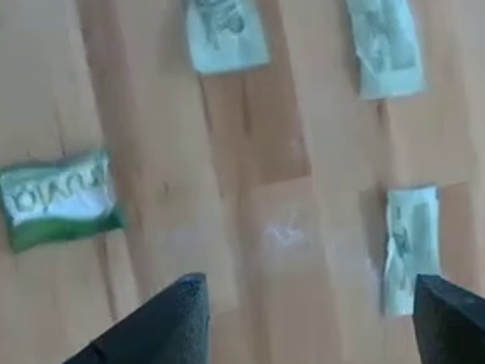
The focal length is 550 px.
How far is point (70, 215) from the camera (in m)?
0.228
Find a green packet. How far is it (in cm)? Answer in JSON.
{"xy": [55, 198], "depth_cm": 22.5}
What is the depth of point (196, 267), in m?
0.246
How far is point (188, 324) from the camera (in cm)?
8.7
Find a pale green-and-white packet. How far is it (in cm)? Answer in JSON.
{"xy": [383, 21], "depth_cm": 25.7}
